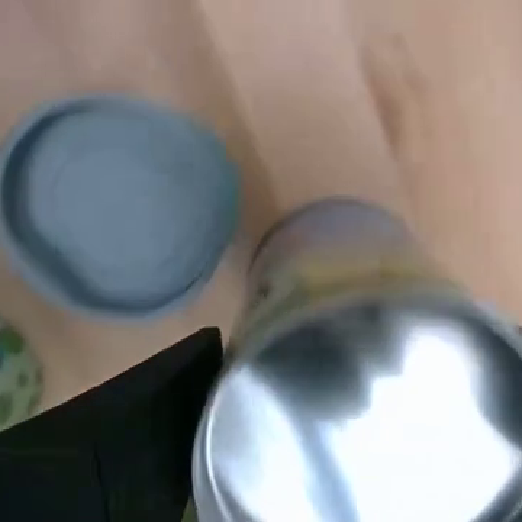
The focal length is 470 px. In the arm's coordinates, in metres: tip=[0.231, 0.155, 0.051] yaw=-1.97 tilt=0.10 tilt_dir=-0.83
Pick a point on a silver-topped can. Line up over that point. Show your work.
Silver-topped can: pixel (376, 399)
Spot straight below the gripper: (374, 344)
Offset right in the picture ≈ -0.004 m
Offset up in the picture ≈ 0.004 m
Picture right, in the arm's axes = (cos(yaw), sin(yaw)) = (cos(-1.97), sin(-1.97)) = (-0.389, -0.921)
Picture up, in the arm's axes = (-sin(yaw), cos(yaw)) = (0.921, -0.389)
Move = offset right × picture right + offset up × picture up = -0.004 × (-0.389, -0.921) + 0.004 × (0.921, -0.389) = (0.005, 0.002) m
Target = tip + move = (0.231, 0.155) + (0.005, 0.002) = (0.236, 0.157) m
Length of the move = √(0.005² + 0.002²) = 0.005 m
Lined up already (within 0.02 m)? 0.005 < 0.02, so yes
